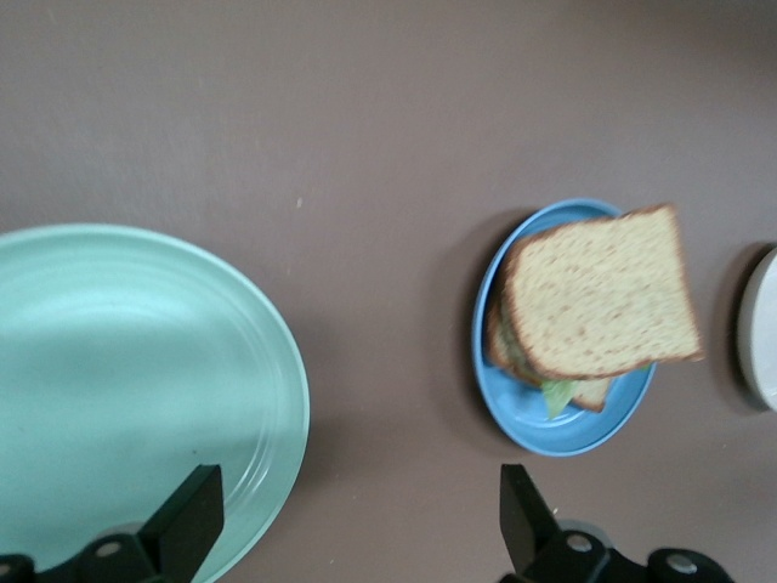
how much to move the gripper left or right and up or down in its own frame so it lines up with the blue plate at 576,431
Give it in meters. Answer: 0.161 meters to the right, 0.068 meters down
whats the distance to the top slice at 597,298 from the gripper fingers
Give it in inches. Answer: 9.1 inches
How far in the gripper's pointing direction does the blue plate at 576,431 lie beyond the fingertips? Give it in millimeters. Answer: 216 millimeters
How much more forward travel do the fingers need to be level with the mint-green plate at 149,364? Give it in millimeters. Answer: 84 millimeters
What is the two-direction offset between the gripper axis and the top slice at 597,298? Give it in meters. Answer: 0.153 meters to the right, 0.047 meters up
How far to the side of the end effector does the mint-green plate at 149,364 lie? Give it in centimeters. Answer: 11.7 centimeters to the left
